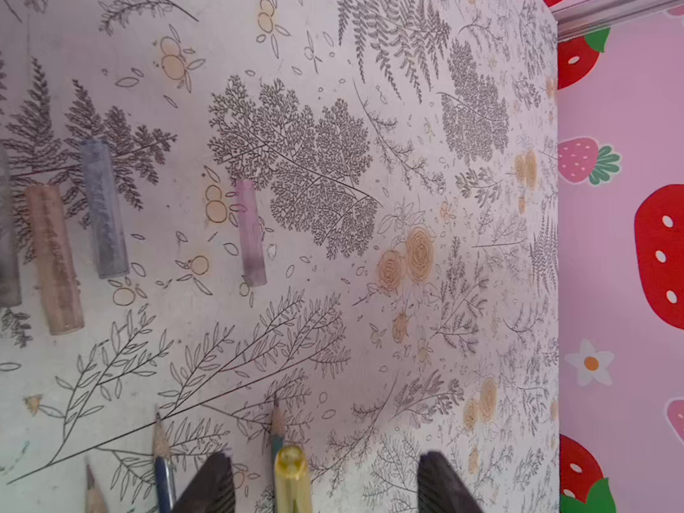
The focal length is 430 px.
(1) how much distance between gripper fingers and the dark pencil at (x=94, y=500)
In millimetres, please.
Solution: 103 millimetres
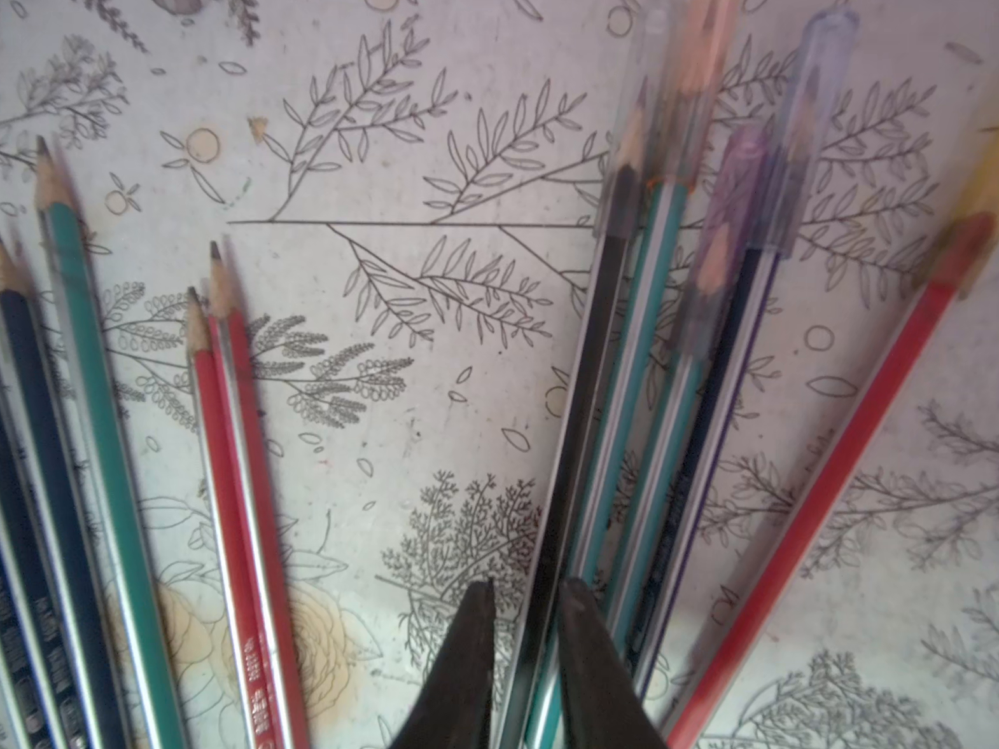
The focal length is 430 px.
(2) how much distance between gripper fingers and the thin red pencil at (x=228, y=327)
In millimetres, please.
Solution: 95 millimetres
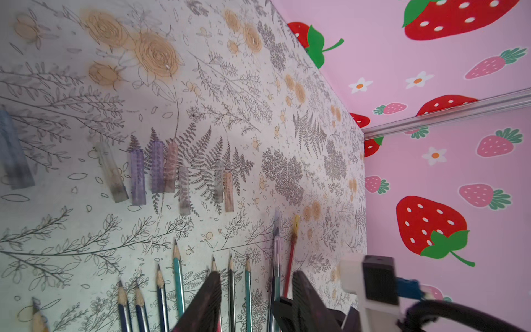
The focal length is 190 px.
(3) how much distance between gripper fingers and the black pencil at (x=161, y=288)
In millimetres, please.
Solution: 126 millimetres
